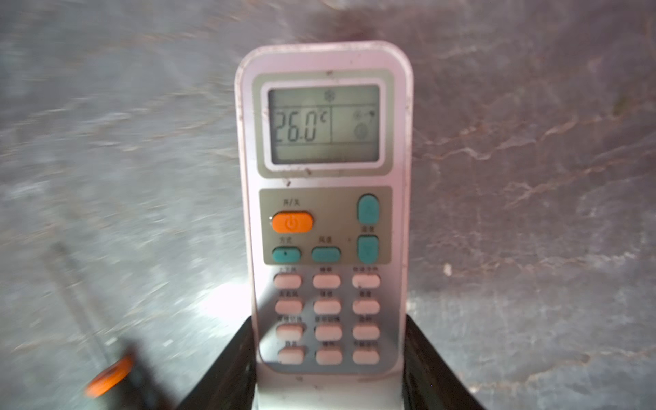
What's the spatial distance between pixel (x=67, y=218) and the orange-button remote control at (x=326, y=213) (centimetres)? approximately 16.4 cm
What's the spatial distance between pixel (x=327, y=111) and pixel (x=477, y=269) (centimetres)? approximately 10.4 cm
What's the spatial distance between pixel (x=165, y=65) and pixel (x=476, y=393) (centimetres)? approximately 22.9 cm
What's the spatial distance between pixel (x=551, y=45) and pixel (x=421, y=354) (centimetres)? approximately 12.9 cm
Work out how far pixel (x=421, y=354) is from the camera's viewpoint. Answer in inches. approximately 2.9 in
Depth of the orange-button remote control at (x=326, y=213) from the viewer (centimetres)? approximately 7.5 cm
